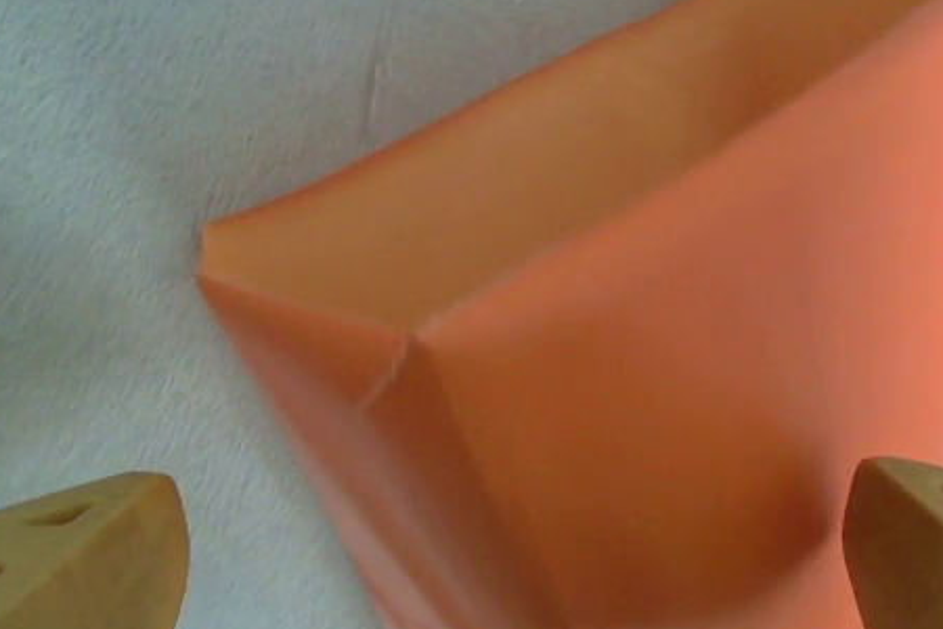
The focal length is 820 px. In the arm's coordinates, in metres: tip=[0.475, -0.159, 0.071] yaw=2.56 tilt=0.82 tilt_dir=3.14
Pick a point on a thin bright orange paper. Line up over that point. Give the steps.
Thin bright orange paper: pixel (585, 344)
Where the gripper would land: (507, 500)
Gap right in the picture ≈ -0.006 m, after correcting for the viewing angle (in raw pixels, the point is right of the landing spot)
Gap up in the picture ≈ 0.022 m
Picture right, in the arm's axes = (cos(yaw), sin(yaw)) = (cos(2.56), sin(2.56)) = (-0.836, 0.549)
Picture up, in the arm's axes = (-sin(yaw), cos(yaw)) = (-0.549, -0.836)
Move = gap right × picture right + gap up × picture up = -0.006 × (-0.836, 0.549) + 0.022 × (-0.549, -0.836) = (-0.007, -0.022) m
Target = tip + move = (0.475, -0.159) + (-0.007, -0.022) = (0.468, -0.181) m
Distance to move = √((-0.007)² + (-0.022)²) = 0.023 m
Lined up to begin with (within 0.02 m)? 0.023 ≥ 0.02, so no
